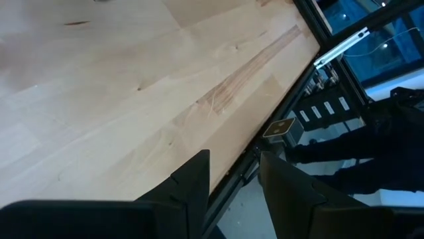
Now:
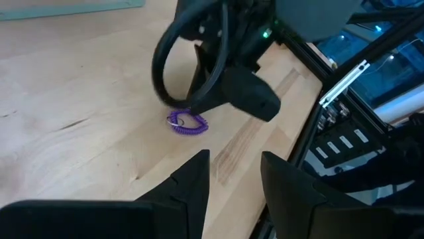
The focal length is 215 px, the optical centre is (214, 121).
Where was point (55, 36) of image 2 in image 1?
out of view
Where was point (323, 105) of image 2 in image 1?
[317, 67]
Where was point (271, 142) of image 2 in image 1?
[264, 87]
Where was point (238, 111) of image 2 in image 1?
[239, 52]
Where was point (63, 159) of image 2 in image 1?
[68, 54]
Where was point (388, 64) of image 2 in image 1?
[380, 50]
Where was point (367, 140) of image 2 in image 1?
[348, 108]
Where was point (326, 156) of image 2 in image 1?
[308, 120]
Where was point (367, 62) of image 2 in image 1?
[367, 30]
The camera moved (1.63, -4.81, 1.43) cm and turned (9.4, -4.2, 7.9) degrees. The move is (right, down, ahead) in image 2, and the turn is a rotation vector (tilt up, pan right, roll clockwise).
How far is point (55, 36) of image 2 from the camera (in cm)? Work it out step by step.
In image 1: out of view, so can't triangulate
Estimated depth ~ 26.8 cm
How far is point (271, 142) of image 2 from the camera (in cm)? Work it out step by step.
In image 1: (264, 87)
Lens distortion: small
Corrected for the turn = (264, 87) rotated by (-9.4, 4.2, -7.9) degrees = (277, 115)
Parallax in y = 115 - 142 = -27 px
Pixels from centre = 115 - 121 = -6 px
Depth = (focal length * move down - pixels from centre * move ahead) / parallax = (215 * (-4.81) - (-6) * 1.43) / (-27) = (-1034.15 - (-8.58)) / (-27) = -1025.57 / (-27) = 38.0 cm
